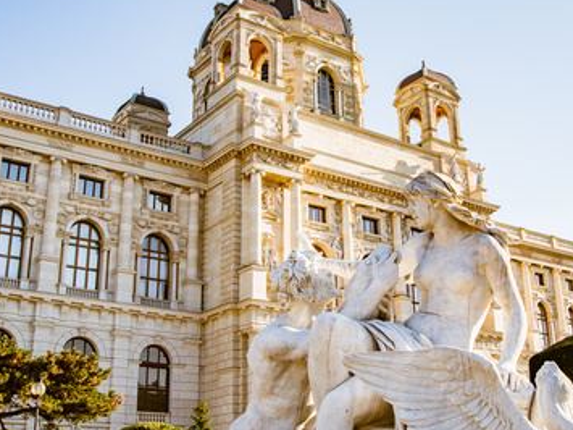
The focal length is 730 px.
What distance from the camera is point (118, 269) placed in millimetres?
27350

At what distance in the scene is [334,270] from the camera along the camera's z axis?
17.1ft

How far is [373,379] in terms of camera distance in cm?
359

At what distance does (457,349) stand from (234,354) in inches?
925

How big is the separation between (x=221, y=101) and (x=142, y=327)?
32.4 feet

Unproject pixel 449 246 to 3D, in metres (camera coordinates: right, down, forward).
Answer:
(0.99, 0.19, 4.38)

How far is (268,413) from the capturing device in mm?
4430

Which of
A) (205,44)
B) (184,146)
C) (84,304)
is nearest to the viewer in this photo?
(84,304)

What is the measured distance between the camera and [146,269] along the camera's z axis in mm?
28521

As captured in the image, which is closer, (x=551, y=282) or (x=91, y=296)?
(x=91, y=296)

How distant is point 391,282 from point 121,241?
961 inches

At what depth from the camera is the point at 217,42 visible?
3323 cm

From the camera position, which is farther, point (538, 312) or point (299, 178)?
point (538, 312)

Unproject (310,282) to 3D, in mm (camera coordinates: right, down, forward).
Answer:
(158, 422, 4660)

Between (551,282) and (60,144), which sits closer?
(60,144)

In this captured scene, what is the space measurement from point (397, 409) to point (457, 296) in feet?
3.11

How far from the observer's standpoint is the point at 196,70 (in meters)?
39.0

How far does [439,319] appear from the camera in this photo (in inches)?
165

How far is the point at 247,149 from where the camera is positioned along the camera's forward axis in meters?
28.4

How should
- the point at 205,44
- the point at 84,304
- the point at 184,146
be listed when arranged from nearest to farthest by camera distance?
the point at 84,304 → the point at 184,146 → the point at 205,44

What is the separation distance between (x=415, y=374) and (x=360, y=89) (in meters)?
38.3

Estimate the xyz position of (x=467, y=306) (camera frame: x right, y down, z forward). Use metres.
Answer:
(1.06, 0.53, 4.23)

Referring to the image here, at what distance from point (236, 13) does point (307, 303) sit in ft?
93.9
